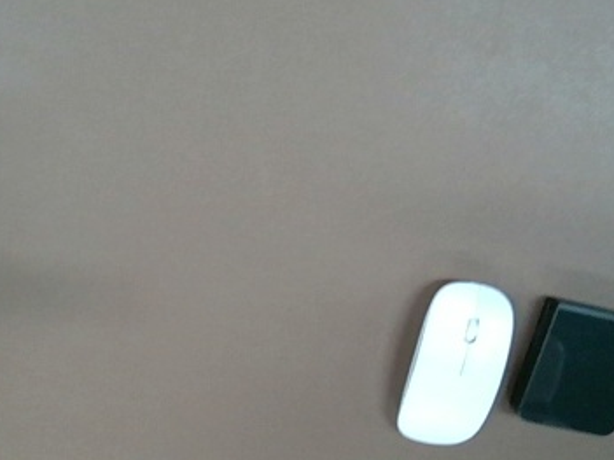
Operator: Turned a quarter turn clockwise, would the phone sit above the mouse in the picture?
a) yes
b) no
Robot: b
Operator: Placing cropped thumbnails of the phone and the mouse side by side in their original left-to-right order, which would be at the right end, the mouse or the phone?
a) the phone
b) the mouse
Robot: a
